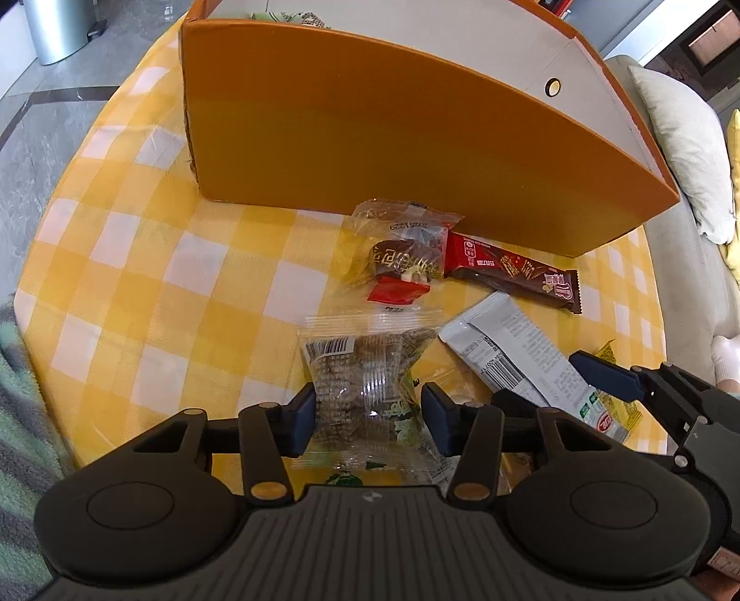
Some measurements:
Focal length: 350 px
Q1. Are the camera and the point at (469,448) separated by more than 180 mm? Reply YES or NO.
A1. NO.

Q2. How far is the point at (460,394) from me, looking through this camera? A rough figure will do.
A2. Approx. 188 mm.

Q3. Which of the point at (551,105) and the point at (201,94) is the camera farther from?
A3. The point at (551,105).

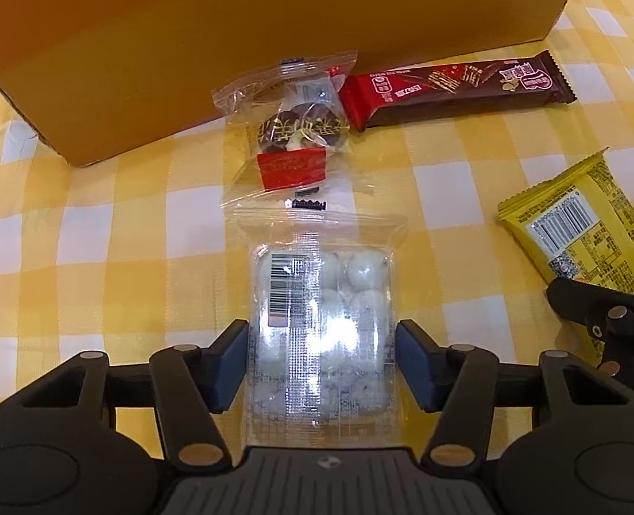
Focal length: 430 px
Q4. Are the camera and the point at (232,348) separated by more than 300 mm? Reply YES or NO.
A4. NO.

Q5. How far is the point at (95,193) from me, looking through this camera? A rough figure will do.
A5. Approx. 189 mm.

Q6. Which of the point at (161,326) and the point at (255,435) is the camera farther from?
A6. The point at (161,326).

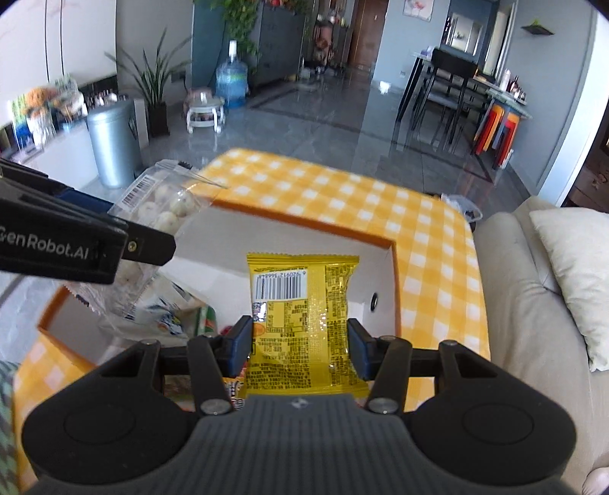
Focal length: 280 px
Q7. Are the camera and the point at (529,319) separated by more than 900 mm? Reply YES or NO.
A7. NO.

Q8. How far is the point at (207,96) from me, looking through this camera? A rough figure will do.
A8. Approx. 1658 mm.

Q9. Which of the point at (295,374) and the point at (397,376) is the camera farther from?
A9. The point at (295,374).

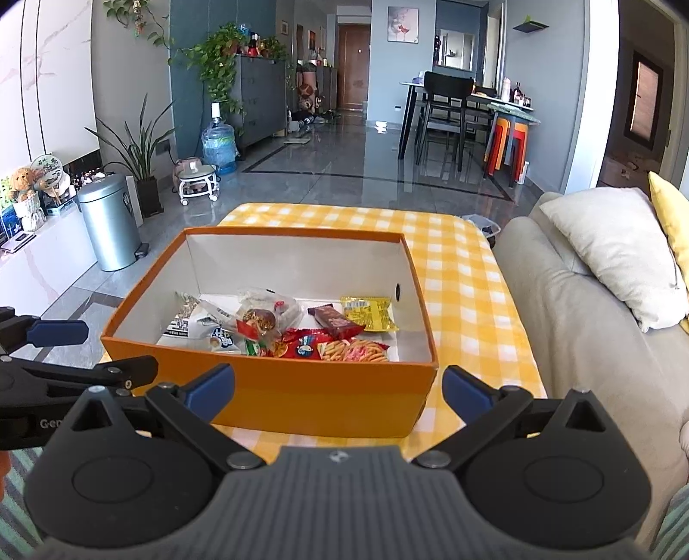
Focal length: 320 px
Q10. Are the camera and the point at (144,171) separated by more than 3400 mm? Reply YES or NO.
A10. NO.

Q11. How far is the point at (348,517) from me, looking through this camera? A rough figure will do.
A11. Approx. 41 mm.

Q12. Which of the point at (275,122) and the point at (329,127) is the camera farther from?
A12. The point at (329,127).

